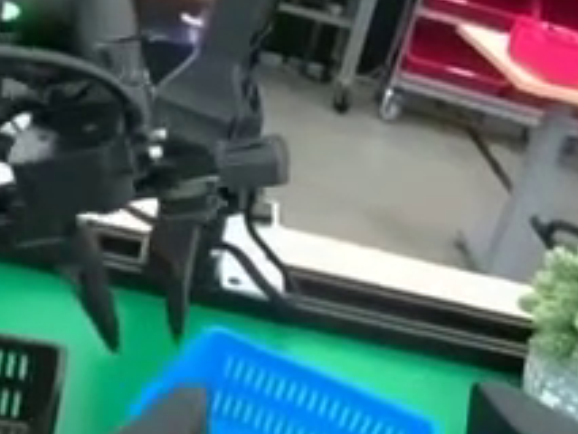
(1) depth of pixel (240, 115)
Answer in m. Reply in plain English.
Solution: That's 0.60 m.
(2) How far from pixel (451, 234) is pixel (400, 63) in m? Reply in plain English.
Solution: Estimated: 1.39 m.
(3) What distance is pixel (270, 383) from the camera at in m? Reply in plain English.
Solution: Roughly 0.53 m.
(4) Q: distance between pixel (240, 115) and pixel (321, 74) in m? Reply in plain English.
Solution: 4.08 m
(5) how far is pixel (394, 58) from pixel (270, 383) in real life
Answer in m. Reply in plain English.
Solution: Best guess: 4.03 m.
